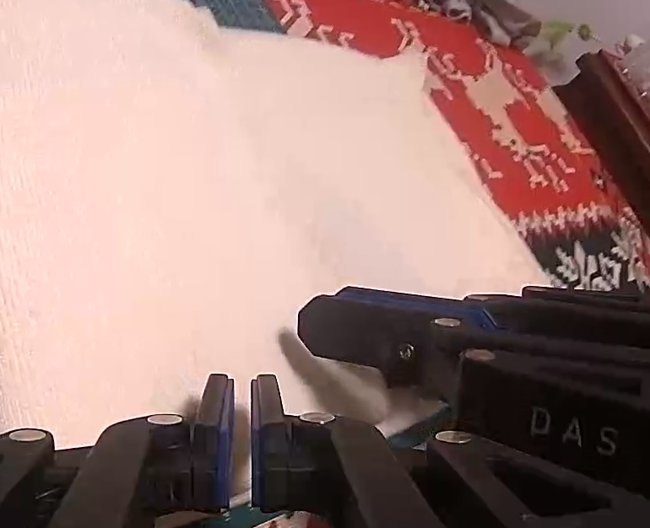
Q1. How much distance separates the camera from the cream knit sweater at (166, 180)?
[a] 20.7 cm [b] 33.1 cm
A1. a

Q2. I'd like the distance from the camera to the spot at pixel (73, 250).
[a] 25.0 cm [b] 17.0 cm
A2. b

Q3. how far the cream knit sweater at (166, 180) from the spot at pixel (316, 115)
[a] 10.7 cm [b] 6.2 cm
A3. a

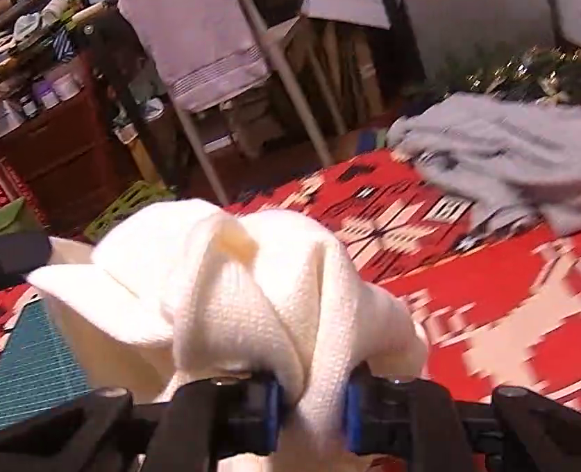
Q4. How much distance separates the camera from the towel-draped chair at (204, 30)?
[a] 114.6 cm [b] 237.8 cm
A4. a

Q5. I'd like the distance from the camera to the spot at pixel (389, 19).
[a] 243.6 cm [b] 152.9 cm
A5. b

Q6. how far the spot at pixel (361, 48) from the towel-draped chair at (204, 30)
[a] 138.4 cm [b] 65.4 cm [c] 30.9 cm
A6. b

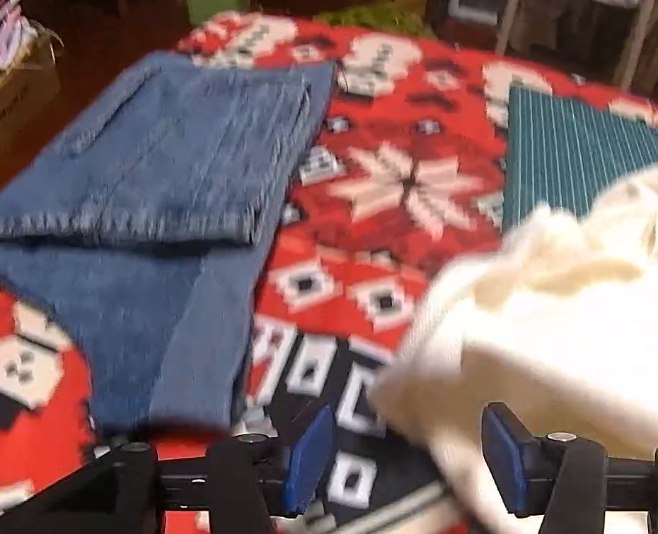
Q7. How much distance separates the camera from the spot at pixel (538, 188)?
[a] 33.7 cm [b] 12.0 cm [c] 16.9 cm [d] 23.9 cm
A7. a

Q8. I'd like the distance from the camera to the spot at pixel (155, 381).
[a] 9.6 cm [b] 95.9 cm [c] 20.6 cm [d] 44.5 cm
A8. c

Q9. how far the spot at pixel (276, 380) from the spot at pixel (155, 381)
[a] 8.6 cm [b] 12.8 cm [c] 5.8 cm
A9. c

